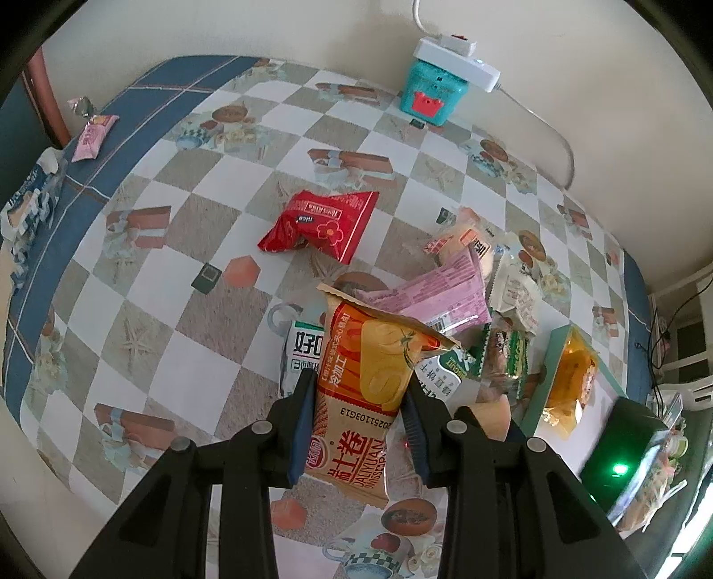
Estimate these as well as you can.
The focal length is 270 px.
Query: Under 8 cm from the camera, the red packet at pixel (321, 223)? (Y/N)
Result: N
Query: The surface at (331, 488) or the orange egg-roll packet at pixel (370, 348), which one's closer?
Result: The orange egg-roll packet at pixel (370, 348)
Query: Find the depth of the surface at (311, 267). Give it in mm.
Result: 230 mm
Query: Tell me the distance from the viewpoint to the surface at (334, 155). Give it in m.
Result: 0.273 m
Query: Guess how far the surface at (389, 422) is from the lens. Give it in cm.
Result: 10.2 cm
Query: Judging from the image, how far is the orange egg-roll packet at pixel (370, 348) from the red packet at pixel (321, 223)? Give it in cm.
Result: 12.2 cm
